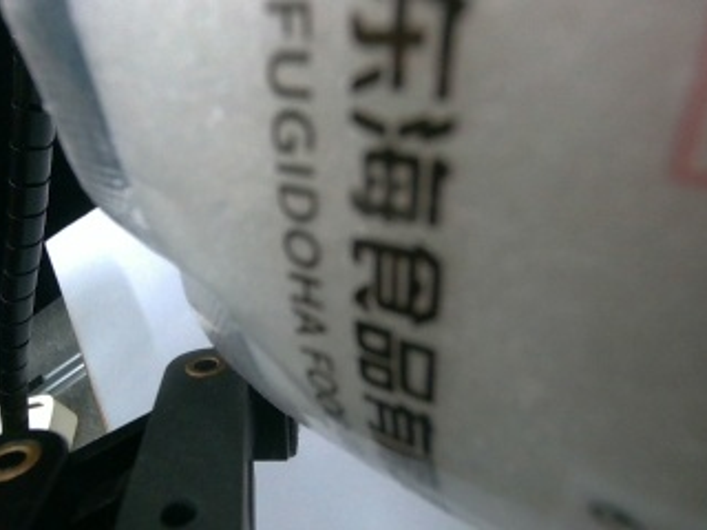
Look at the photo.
distance camera the spot at pixel 60,411
In centimetres, please. Number only.
102.4
Estimate depth: the spot at pixel 62,330. In centimetres, please. Number only.
123.6
What's the distance to the spot at pixel 118,301 from the camera position? In centimetres, please. Number only.
27.9
How far off is the spot at pixel 102,374 from whoever took this picture? In centimetres, please. Number only.
24.9
How far off is the spot at pixel 80,383 from the spot at pixel 118,301? In centimetres, please. Number only.
101.3
